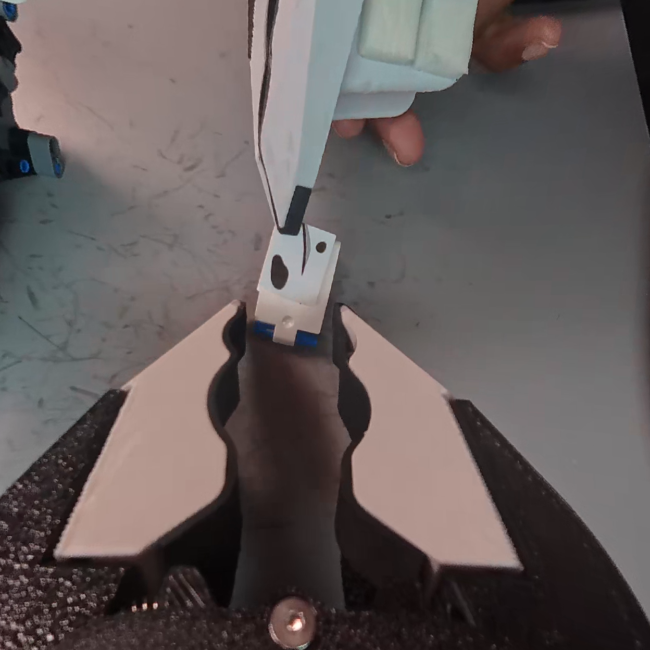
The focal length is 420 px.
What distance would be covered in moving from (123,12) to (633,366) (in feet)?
0.868

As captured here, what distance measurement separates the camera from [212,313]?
156mm

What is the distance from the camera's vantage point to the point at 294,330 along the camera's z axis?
0.493 feet

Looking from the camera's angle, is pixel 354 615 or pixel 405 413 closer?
pixel 354 615

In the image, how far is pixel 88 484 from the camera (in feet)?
0.224

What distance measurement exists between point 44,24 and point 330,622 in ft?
0.814

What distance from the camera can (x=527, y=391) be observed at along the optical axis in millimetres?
166

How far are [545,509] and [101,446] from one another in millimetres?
80

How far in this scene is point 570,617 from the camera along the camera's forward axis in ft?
0.186

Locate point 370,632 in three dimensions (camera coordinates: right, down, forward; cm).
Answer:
(0.5, 3.7, 4.9)

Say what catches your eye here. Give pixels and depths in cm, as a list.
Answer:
- white panel (290, 320): 15.0 cm
- tabletop (493, 286): 17.8 cm

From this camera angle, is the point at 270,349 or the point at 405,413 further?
the point at 270,349

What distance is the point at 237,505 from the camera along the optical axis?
0.250ft

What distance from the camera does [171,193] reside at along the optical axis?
0.553ft

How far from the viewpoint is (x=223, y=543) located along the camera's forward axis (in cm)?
7.2

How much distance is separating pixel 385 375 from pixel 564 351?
10.6cm

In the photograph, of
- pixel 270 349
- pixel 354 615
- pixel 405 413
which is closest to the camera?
pixel 354 615

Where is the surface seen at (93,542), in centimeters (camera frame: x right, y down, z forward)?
(-3.6, 3.4, 5.9)
